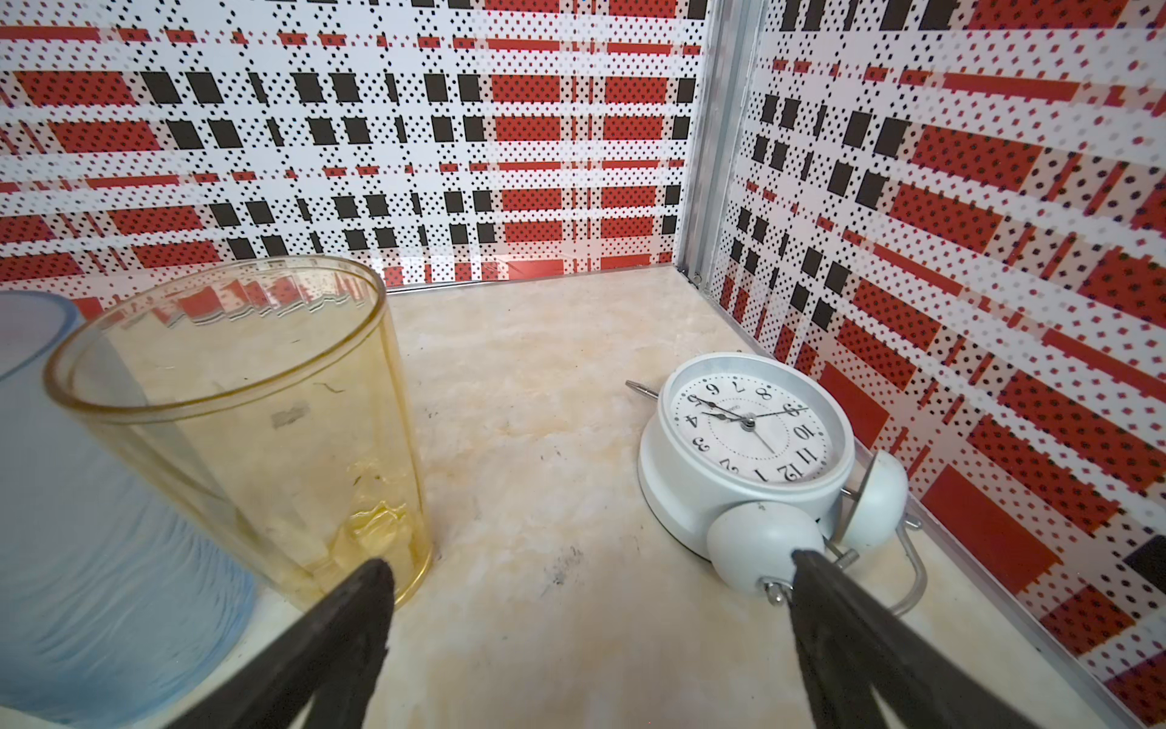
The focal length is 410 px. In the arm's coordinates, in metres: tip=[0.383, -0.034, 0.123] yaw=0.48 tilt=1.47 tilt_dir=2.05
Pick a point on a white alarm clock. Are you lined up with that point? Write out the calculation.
White alarm clock: at (747, 444)
Spot straight below the gripper: below the picture
Error right in the picture: about 0.088 m
Error up in the picture: about 0.113 m
Picture right, in the arm's axes = (cos(yaw), sin(yaw)) = (cos(0.48), sin(0.48)) = (0.887, 0.462)
Picture up, in the arm's axes = (-sin(yaw), cos(yaw)) = (-0.462, 0.887)
Move = error right * picture right + error up * picture up = 0.088 * (0.887, 0.462) + 0.113 * (-0.462, 0.887) = (0.026, 0.141) m
Target = tip + move = (0.383, -0.034) + (0.026, 0.141) = (0.409, 0.107) m
Length of the move = sqrt(0.026^2 + 0.141^2) = 0.143 m
Lined up (within 0.02 m)? 0.143 >= 0.02, so no
